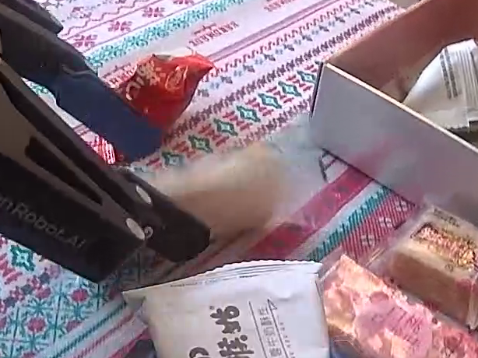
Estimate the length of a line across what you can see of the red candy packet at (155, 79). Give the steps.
Actual span ≈ 3.2 cm
Edges: (135, 66), (189, 103)
Span in the image = √((189 - 135)² + (103 - 66)²) = 65 px
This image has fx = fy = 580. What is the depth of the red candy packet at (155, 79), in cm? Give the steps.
Distance from the camera = focal length × actual span / span in the image = 580 × 3.2 / 65 = 28.6 cm
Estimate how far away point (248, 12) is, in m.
0.378
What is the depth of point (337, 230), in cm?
26.0
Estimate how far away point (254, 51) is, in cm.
34.8
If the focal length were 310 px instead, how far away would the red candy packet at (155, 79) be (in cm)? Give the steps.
Distance from the camera = focal length × actual span / span in the image = 310 × 3.2 / 65 = 15.3 cm
